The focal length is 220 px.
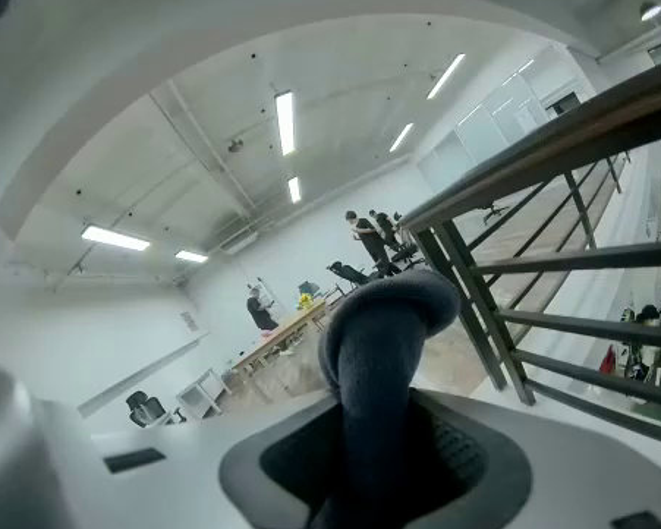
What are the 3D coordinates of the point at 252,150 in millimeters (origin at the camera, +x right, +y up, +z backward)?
(-1561, 2219, -4133)

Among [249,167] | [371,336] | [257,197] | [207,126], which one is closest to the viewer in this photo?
[371,336]

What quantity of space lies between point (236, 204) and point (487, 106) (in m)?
6.347

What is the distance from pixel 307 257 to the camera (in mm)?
6546

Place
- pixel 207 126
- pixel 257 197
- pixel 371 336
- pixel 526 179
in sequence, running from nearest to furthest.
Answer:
pixel 371 336 → pixel 526 179 → pixel 207 126 → pixel 257 197

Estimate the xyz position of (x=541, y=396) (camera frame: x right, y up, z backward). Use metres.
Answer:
(0.880, -0.563, -0.582)

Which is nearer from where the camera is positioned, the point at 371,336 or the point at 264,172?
the point at 371,336

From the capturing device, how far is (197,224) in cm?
516.1

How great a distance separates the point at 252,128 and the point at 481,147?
5094 millimetres

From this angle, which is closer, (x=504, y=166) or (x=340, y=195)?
(x=504, y=166)

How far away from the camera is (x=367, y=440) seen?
86 mm

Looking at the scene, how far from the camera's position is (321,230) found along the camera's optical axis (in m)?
6.596

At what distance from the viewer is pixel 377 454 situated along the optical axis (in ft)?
0.271

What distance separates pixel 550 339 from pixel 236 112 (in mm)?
4482

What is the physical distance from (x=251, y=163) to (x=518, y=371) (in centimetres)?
517.9

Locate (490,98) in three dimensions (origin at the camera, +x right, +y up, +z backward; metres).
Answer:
(3.355, 3.862, -3.561)

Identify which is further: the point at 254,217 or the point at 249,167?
the point at 254,217

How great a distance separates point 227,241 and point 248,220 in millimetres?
804

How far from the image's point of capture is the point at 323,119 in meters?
4.290

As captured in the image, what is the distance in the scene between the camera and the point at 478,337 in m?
0.771

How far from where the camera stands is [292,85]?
10.270 feet

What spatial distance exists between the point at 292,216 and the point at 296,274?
1.717m

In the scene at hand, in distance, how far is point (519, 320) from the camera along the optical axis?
1.664ft
